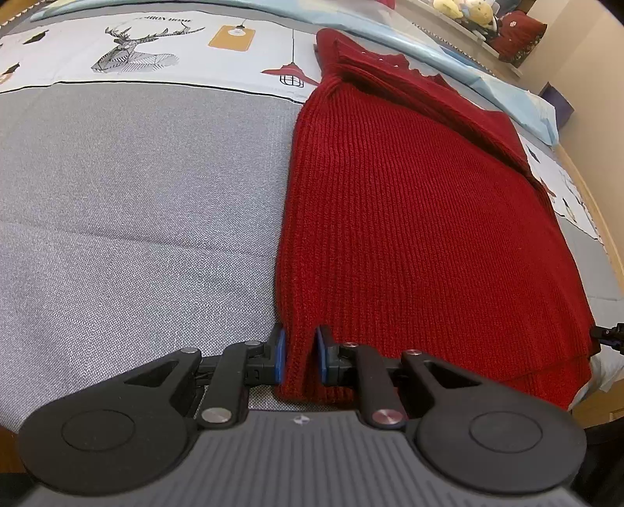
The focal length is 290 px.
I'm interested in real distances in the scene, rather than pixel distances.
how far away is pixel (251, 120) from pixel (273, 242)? 14.3 centimetres
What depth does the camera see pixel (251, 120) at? 26.1 centimetres
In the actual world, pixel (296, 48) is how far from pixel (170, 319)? 46.4 centimetres
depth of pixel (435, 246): 21.5 centimetres
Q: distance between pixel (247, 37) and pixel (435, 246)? 43.9 centimetres
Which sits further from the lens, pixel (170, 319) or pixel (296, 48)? Pixel (296, 48)
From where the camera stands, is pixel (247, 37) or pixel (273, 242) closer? Pixel (273, 242)
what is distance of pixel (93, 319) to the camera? 13.6 centimetres
